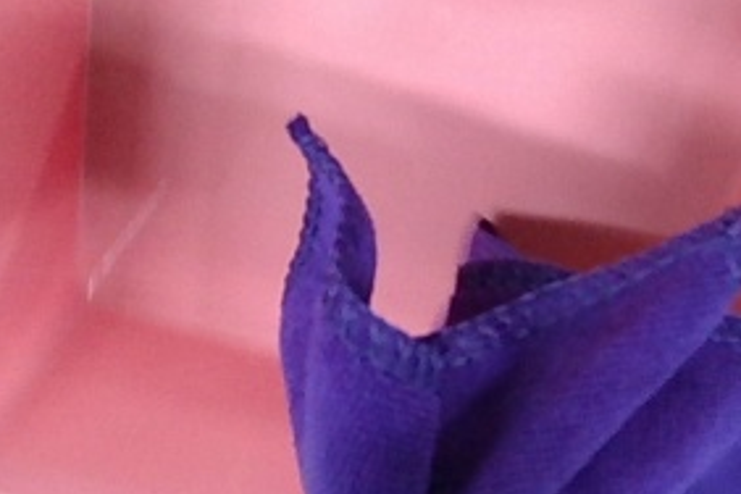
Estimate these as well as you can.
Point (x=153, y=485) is 7.8cm above the table.
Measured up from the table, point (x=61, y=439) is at 6.9cm.
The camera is 31.1cm above the table.
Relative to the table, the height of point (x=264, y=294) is 0.0cm.
